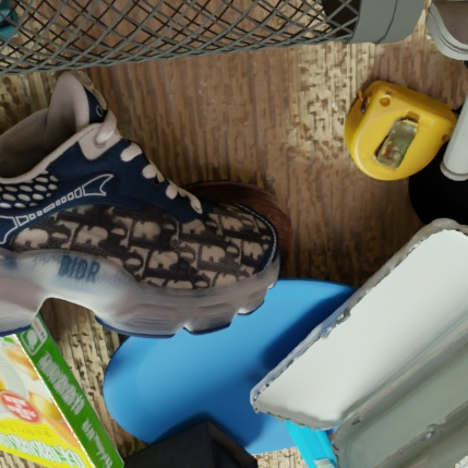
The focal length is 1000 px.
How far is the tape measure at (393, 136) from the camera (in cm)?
63.7
